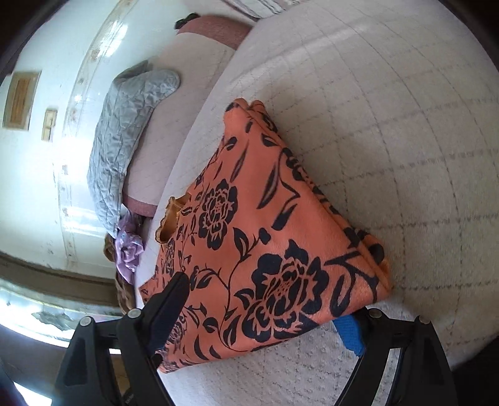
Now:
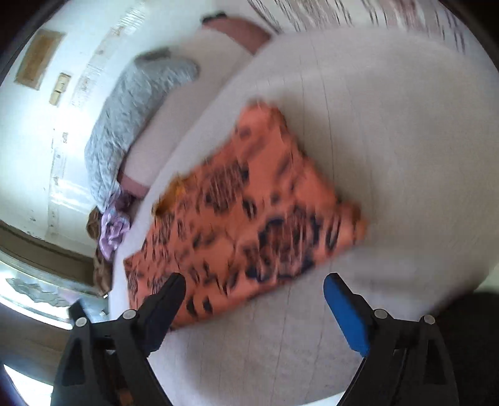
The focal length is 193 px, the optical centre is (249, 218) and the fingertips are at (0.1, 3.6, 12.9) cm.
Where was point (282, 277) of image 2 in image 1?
[280, 337]
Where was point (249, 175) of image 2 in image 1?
[238, 199]
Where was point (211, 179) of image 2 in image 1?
[203, 202]
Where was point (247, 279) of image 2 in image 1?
[245, 335]
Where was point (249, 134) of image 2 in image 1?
[234, 143]
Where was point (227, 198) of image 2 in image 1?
[218, 227]
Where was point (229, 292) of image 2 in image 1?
[230, 344]
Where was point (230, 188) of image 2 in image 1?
[221, 215]
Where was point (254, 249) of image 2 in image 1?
[249, 299]
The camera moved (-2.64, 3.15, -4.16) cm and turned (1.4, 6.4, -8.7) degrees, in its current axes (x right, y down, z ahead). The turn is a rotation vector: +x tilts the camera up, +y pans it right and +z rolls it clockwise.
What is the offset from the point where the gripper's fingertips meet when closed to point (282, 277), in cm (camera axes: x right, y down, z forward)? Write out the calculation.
Same point in image 1: (280, 337)
Lens distortion: too large to triangulate
Depth by eye ~ 14.0 cm
Right of the camera ~ 2.5 cm
Down from the camera ~ 4.4 cm
From the fingertips = (right, down, depth) - fingertips = (2.5, 4.4, 14.0) - (0.1, 3.6, 12.9) = (2.4, 0.8, 1.1) cm
If I closed now, would that point be between the fingertips? maybe
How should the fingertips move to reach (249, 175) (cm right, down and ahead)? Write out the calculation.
Same point in image 1: (238, 199)
Lens distortion: small
Corrected for the turn = (238, 199) rotated by (-1.4, -6.4, 8.7) degrees = (219, 200)
Parallax in x = 219 - 249 = -30 px
Pixels from centre = 219 - 249 = -30 px
Depth = (focal length * move right - pixels from centre * move ahead) / parallax = (193 * (-2.64) - (-30) * (-4.16)) / (-30) = (-509.52 - 124.8) / (-30) = -634.32 / (-30) = 21.1 cm
Right of the camera = (x - centre x) * depth / focal length = (249 - 249) * 21.1 / 193 = 0.0 cm
Down from the camera = (y - centre y) * depth / focal length = (175 - 218) * 21.1 / 193 = -4.7 cm
From the fingertips = (right, down, depth) - fingertips = (0.0, -4.7, 21.1) - (0.1, 3.6, 12.9) = (-0.1, -8.3, 8.2) cm
If I closed now, would that point be between the fingertips? no
